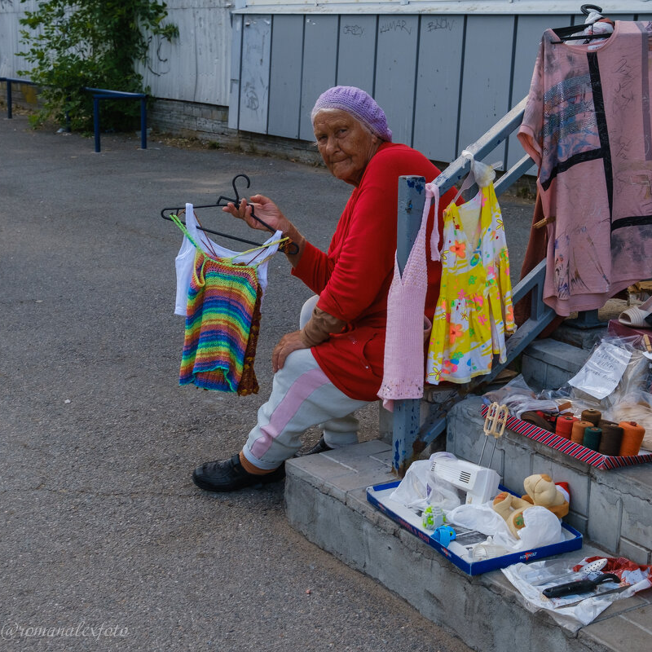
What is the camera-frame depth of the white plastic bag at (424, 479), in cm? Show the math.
Opposite edges: (389, 497), (459, 497)
Physical size parallel to the image plane: about 25.1 cm
Size in pixels = 459 - 389 = 70 px
Focal length: about 970 px
Depth = focal length * physical size / size in pixels = 970 * 25.1 / 70 = 347.8 cm
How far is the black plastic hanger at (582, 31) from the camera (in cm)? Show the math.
Opposite edges: (560, 40), (602, 8)
Physical size parallel to the image plane: about 21.6 cm
Size in pixels = sqrt((602 - 560)^2 + (40 - 8)^2) = 53 px
Depth = focal length * physical size / size in pixels = 970 * 21.6 / 53 = 395.3 cm
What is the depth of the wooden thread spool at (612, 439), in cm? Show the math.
Opposite edges: (610, 421), (610, 455)
Physical size parallel to the image plane: about 11.5 cm
Size in pixels = 455 - 421 = 34 px
Depth = focal length * physical size / size in pixels = 970 * 11.5 / 34 = 328.1 cm
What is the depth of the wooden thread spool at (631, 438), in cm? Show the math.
Opposite edges: (631, 421), (631, 455)
Physical size parallel to the image plane: about 11.5 cm
Size in pixels = 455 - 421 = 34 px
Depth = focal length * physical size / size in pixels = 970 * 11.5 / 34 = 328.1 cm
